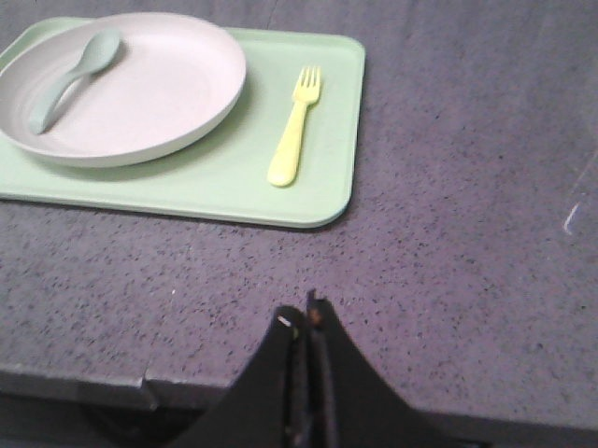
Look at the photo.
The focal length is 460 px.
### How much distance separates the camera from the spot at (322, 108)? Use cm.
Maybe 43.5 cm.

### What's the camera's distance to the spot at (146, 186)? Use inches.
Looks like 14.5 in.

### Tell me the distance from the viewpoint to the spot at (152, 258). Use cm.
32.3 cm, roughly.

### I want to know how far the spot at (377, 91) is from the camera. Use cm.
Around 45.8 cm.

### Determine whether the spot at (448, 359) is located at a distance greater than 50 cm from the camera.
no

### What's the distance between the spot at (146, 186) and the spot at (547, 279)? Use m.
I get 0.300 m.

